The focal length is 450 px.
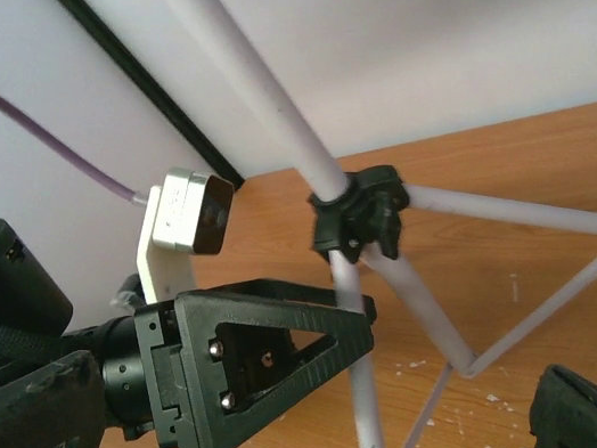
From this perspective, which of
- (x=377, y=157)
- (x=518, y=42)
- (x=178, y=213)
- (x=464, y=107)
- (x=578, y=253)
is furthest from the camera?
(x=377, y=157)

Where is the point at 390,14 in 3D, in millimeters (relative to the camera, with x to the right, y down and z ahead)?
(116, -266, 559)

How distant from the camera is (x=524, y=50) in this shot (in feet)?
1.695

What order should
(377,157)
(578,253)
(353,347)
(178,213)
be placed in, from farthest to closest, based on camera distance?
(377,157)
(578,253)
(178,213)
(353,347)

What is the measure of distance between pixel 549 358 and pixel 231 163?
0.776m

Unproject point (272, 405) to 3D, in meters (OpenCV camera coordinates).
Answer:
(-0.010, 0.073, 0.179)

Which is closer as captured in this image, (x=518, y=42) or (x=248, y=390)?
(x=248, y=390)

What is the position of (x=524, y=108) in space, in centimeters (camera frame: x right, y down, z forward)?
(29.8, -15.2, 57.4)

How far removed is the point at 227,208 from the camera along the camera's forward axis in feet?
0.834

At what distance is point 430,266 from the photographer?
0.496 meters

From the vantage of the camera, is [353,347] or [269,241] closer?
[353,347]

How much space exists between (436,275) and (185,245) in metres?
0.335

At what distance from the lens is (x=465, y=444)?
34.8 centimetres

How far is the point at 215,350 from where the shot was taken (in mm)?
182

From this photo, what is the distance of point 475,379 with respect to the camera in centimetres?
37.8

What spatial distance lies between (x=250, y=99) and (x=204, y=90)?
0.690 meters

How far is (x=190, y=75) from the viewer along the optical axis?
831 millimetres

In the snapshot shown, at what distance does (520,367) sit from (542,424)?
31.4 centimetres

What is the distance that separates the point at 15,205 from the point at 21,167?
0.065 meters

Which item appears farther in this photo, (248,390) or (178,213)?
(178,213)

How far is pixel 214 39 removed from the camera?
182 millimetres

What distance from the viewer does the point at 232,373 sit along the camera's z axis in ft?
0.606

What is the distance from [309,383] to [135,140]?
2.659 feet
